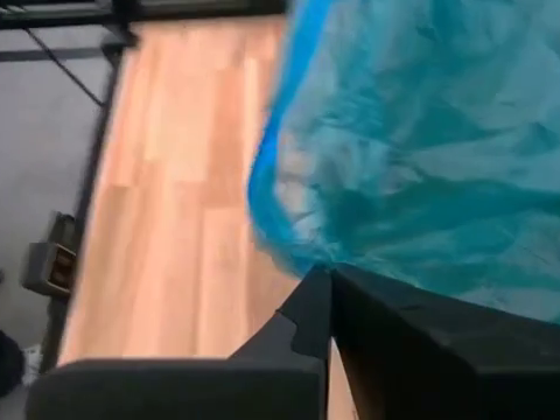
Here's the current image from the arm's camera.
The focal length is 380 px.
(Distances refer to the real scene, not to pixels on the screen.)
1. Between pixel (6, 256) and pixel (188, 139), what's the distance?
They're about 111.0 cm apart.
2. How far is pixel (172, 214) from where the picture was taken?
That's 45.8 cm.
3. Tell me how far into the scene pixel (249, 145) sits, measured from the camera.
Depth: 50.0 cm.
4. depth of pixel (188, 139)
Pixel (188, 139) sits about 50.9 cm away.
5. Tell me if pixel (69, 344) is nearer to the camera than 100 cm. Write 1 for yes and 0 for no.
1
6. Quick one: pixel (6, 256) nearer the lens than pixel (211, 334)? Write 1 for yes and 0 for no.
0
7. How far away from the viewer does pixel (121, 306) sit?
41.0 cm from the camera.
8. How far is pixel (211, 334) located from pixel (69, 344)?
They're about 14.7 cm apart.
